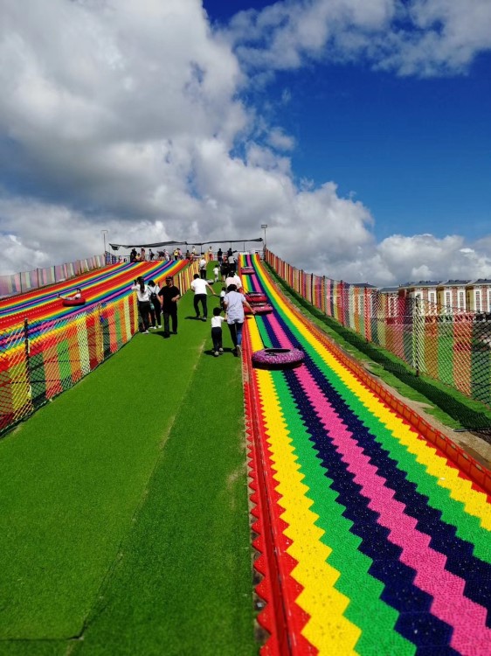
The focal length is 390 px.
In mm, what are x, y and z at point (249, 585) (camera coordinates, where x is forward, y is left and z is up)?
(3146, -31, -2061)

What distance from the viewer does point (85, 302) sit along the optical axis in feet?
69.6

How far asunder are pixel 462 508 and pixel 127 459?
3997mm

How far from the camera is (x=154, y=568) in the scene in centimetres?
336

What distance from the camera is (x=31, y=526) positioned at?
396 cm

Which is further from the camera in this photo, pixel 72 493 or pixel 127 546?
pixel 72 493

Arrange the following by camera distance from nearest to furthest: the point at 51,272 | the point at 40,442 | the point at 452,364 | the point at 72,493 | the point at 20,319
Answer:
the point at 72,493, the point at 40,442, the point at 452,364, the point at 20,319, the point at 51,272

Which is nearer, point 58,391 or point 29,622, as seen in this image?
point 29,622

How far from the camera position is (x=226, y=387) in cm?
800

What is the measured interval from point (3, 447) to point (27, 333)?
217 centimetres

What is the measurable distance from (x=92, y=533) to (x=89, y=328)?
6518 mm

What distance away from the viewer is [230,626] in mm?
2795

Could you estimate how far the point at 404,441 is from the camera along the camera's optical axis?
566cm

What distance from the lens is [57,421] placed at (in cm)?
654

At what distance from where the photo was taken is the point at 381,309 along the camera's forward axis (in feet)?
38.7

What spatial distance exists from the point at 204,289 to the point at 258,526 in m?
10.4

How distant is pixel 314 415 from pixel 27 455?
446 centimetres

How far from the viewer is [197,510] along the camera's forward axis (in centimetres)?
412

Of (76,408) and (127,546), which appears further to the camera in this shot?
(76,408)

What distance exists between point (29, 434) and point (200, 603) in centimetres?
433

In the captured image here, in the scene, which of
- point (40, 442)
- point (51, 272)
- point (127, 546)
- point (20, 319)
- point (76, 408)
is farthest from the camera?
point (51, 272)

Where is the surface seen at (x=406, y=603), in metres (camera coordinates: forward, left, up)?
(2.98, -1.22, -2.09)

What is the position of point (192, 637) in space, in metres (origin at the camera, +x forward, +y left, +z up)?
(2.72, 0.37, -2.14)
